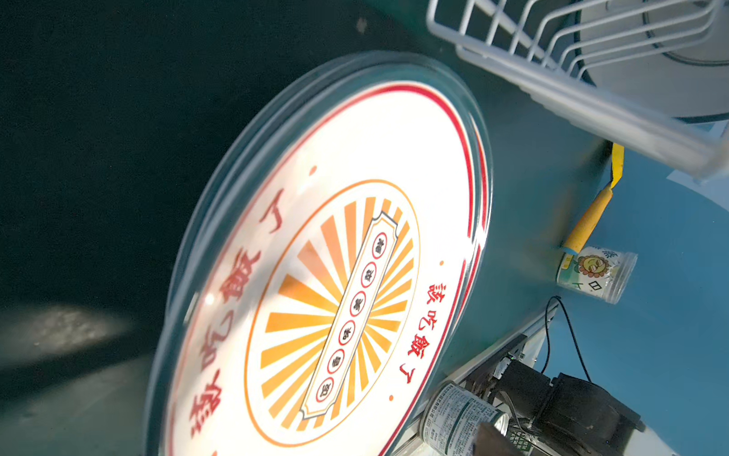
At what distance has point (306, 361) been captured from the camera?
133 millimetres

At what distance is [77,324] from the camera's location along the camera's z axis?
83 millimetres

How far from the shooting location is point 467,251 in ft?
0.698

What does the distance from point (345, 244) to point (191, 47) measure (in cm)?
8.3

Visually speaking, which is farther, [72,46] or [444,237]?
[444,237]

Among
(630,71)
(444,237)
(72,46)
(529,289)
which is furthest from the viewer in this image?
(529,289)

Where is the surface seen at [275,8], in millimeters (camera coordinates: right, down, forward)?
(-30, -66, 105)

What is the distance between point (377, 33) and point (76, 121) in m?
0.115

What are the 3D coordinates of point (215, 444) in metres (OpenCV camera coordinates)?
(-0.052, 0.071, 0.094)

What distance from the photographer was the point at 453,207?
0.186 meters

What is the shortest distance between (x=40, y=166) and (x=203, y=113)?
0.044 meters

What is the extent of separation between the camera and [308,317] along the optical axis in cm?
12.7

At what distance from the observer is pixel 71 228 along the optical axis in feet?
0.255

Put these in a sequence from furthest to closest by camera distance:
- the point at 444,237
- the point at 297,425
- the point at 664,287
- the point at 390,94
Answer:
the point at 664,287
the point at 444,237
the point at 297,425
the point at 390,94

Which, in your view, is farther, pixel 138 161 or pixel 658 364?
pixel 658 364

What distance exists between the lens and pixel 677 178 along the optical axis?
59.2 centimetres

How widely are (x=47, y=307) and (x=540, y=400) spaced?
51.6cm

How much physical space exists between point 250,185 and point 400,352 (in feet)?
0.522

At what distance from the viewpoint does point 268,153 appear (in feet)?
0.267

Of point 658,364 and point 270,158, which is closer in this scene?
point 270,158

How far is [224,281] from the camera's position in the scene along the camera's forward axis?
0.261 ft

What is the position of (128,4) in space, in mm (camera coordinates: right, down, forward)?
(-61, -53, 78)

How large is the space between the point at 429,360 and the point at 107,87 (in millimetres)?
223
